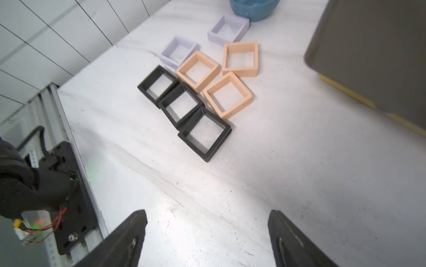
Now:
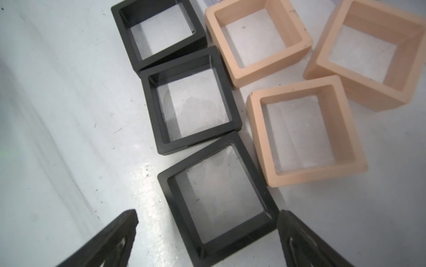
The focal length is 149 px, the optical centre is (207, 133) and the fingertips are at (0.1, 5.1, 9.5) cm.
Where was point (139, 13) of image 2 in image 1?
[148, 84]
